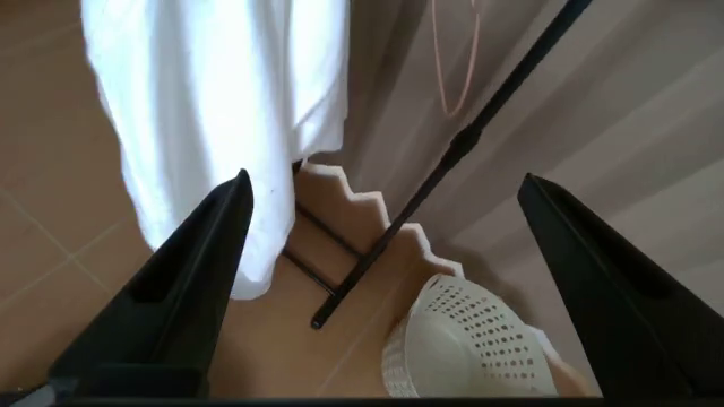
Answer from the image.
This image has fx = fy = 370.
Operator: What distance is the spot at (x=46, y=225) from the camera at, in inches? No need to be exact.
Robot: 44
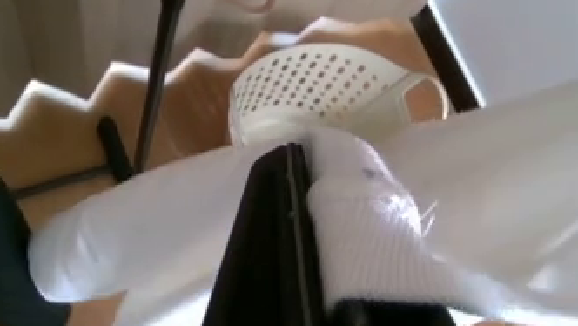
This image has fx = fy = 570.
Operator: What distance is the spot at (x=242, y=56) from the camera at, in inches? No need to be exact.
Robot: 61
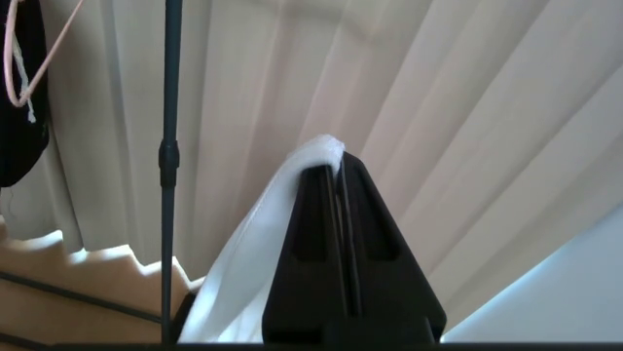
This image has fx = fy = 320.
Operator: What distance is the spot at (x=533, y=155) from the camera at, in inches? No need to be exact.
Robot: 27
